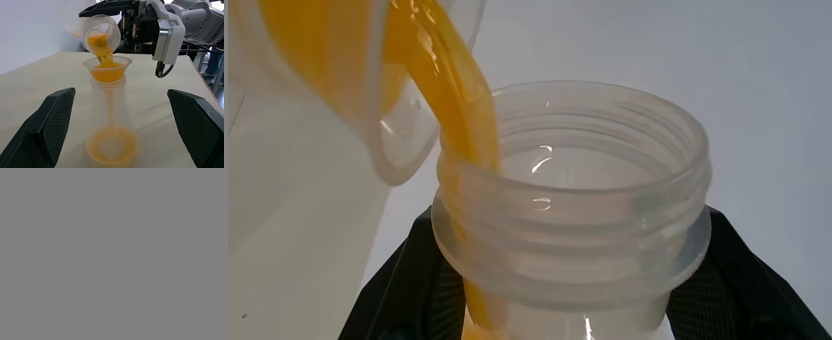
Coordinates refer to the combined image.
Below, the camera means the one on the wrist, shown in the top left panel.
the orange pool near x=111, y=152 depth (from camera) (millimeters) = 215
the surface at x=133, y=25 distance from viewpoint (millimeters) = 177
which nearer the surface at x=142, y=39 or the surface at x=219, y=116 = surface at x=219, y=116
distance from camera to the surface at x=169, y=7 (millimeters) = 203
